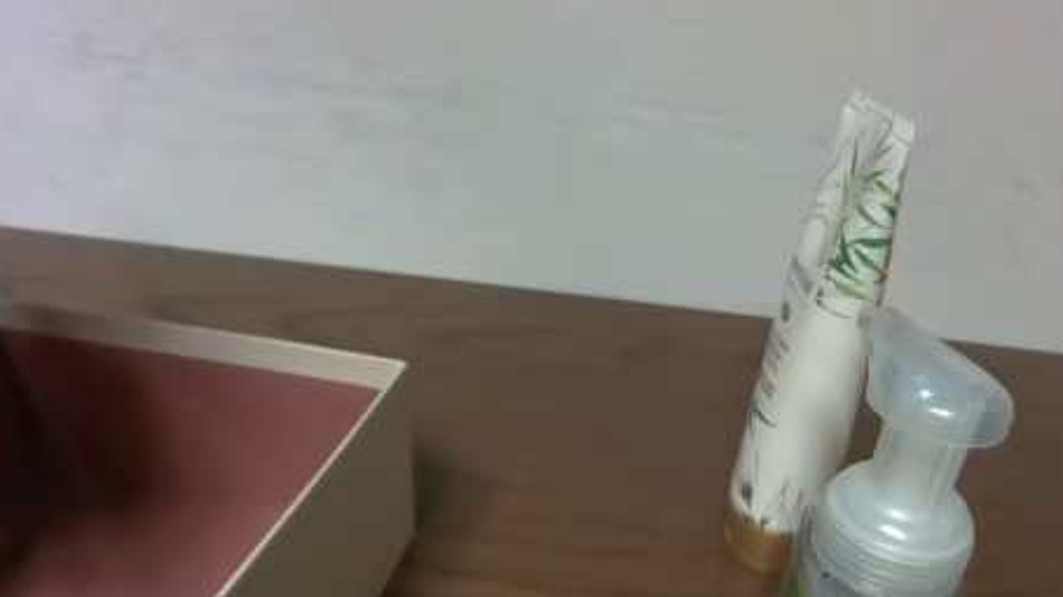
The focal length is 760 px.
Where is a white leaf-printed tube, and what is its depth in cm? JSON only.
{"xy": [806, 392], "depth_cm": 30.8}
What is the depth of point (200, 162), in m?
0.565
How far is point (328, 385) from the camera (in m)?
0.313
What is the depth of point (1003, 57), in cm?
50.7
